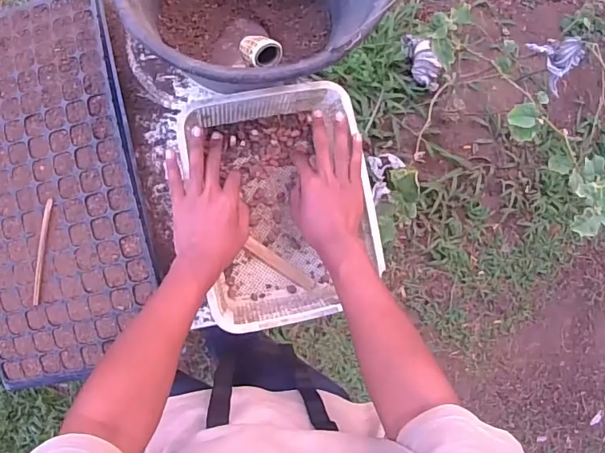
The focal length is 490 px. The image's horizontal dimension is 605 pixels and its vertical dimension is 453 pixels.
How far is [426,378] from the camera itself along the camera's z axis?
0.409m

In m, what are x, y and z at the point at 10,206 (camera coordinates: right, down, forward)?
(-0.388, -0.018, 0.571)

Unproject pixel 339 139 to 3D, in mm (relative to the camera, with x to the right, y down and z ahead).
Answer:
(45, -105, 589)

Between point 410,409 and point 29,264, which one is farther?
point 29,264

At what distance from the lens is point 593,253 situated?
5.121 feet

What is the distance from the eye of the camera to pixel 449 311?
1456 mm

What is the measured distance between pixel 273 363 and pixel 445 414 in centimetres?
42.9

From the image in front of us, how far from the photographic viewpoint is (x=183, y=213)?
55.4cm

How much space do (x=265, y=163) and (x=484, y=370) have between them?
123.4cm

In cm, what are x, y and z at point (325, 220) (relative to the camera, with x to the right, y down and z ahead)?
(2.6, -0.7, 57.0)

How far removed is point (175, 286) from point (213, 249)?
67mm

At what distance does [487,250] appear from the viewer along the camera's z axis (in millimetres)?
1476

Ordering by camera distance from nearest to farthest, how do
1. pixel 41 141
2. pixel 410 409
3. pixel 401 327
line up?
pixel 410 409 → pixel 401 327 → pixel 41 141

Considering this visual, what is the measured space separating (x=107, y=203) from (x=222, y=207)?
0.163m

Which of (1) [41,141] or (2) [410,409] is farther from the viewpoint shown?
(1) [41,141]

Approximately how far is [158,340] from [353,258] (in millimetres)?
227

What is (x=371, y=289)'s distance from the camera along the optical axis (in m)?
0.500

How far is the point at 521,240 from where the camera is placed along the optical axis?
58.76 inches

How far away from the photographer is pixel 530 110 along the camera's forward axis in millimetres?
627

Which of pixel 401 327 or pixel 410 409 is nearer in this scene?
pixel 410 409

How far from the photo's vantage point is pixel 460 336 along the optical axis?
1476 mm

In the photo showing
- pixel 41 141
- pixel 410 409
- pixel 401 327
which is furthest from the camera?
pixel 41 141

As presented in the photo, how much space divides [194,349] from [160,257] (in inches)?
30.46
